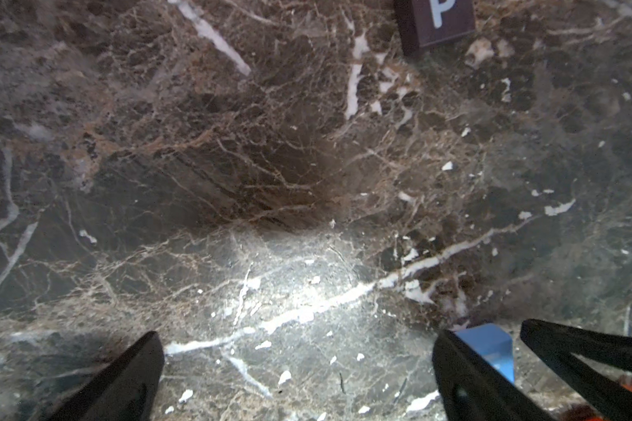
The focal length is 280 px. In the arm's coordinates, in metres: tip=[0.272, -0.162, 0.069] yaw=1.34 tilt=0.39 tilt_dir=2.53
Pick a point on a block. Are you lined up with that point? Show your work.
Block: at (433, 3)
Going straight down, the gripper lands at: (281, 278)
Gap right in the image ≈ 0.069 m
Gap up in the image ≈ 0.126 m
Image right, in the arm's axes = (cos(yaw), sin(yaw)) = (cos(1.34), sin(1.34)) = (0.229, 0.973)
Image up, in the arm's axes = (-sin(yaw), cos(yaw)) = (-0.973, 0.229)
Move = gap right × image right + gap up × image up = 0.069 × (0.229, 0.973) + 0.126 × (-0.973, 0.229) = (-0.107, 0.096) m
Target = tip + move = (0.272, -0.162) + (-0.107, 0.096) = (0.165, -0.066) m
Distance to move = √((-0.107)² + 0.096²) = 0.144 m
Lined up (within 0.02 m)? 0.144 ≥ 0.02, so no
